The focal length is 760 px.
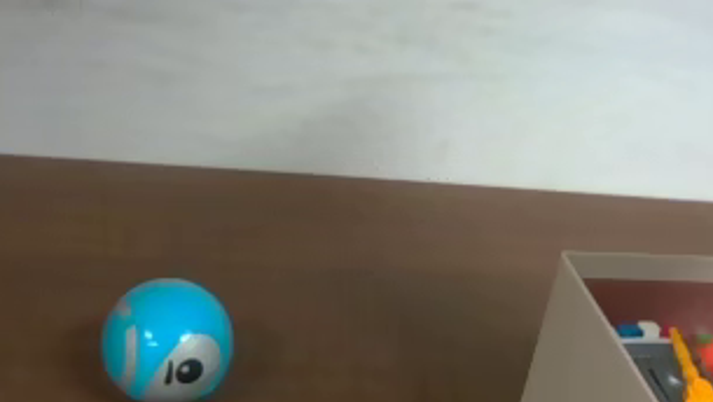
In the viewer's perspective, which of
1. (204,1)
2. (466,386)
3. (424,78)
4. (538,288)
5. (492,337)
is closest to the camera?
(466,386)

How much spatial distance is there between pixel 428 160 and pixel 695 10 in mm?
239

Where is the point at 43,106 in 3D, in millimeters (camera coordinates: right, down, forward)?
(-234, -70, 588)

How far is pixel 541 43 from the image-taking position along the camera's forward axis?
59.8cm

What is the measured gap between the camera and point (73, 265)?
0.467 metres

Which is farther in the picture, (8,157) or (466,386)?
(8,157)

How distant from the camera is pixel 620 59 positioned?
608 mm

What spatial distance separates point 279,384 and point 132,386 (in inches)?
3.07

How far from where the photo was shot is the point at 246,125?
608mm

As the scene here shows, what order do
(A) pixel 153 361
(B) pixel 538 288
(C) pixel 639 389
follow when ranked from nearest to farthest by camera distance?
(C) pixel 639 389 → (A) pixel 153 361 → (B) pixel 538 288

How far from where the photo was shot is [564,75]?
0.610 m

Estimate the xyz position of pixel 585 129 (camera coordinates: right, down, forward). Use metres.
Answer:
(0.191, -0.059, 0.632)

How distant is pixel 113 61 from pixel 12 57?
70 millimetres

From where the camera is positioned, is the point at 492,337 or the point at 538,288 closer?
the point at 492,337

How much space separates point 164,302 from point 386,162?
0.319m

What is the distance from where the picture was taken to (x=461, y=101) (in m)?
0.613

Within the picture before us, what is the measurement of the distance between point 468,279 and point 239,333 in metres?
0.163

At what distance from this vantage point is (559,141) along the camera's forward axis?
2.084ft

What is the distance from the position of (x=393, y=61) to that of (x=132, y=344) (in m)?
0.338

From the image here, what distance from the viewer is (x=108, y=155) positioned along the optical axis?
609mm

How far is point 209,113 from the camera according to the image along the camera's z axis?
0.601 metres

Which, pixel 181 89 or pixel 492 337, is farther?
pixel 181 89

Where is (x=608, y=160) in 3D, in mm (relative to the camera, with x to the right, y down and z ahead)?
(216, -34, 645)
